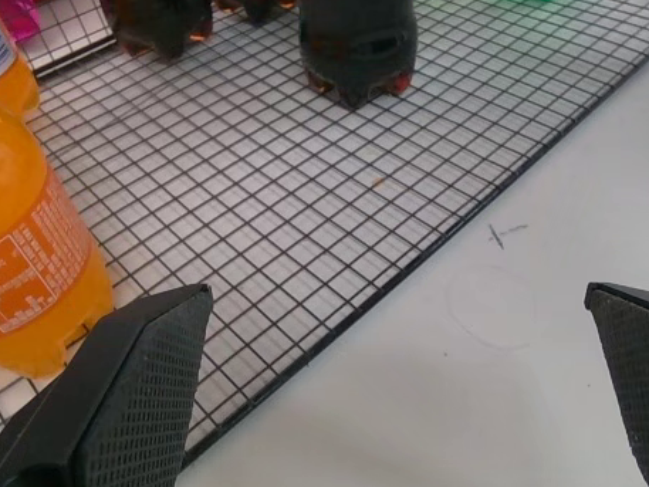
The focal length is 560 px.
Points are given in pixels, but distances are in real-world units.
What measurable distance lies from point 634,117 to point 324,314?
18.2 cm

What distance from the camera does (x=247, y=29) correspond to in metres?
0.36

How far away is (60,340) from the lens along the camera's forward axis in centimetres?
19.8

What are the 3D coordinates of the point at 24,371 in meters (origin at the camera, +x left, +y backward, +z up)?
(0.106, -0.201, -0.045)

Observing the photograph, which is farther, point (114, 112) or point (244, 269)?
point (114, 112)

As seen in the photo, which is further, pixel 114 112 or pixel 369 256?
pixel 114 112

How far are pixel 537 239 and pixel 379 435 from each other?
0.10 meters

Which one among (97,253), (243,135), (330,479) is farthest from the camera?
(243,135)

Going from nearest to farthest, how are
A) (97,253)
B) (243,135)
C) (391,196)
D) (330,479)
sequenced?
(330,479) < (97,253) < (391,196) < (243,135)

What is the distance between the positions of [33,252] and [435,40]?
9.95 inches

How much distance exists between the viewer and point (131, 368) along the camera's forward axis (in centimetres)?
7.1

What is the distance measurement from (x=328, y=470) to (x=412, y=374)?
0.138 ft

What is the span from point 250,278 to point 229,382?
46 mm

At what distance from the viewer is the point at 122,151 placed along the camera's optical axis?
0.29 m

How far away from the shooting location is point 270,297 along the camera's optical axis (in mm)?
217

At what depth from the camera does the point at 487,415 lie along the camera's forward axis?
17.6 cm

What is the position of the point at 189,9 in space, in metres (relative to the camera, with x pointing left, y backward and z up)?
(0.076, -0.320, 0.133)

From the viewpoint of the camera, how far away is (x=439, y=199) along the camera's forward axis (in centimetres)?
24.2

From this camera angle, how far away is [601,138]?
0.26 m

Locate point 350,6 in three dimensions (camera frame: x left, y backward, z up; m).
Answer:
(-0.011, -0.249, 0.106)

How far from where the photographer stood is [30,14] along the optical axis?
360 mm

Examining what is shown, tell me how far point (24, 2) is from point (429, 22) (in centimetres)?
25.2
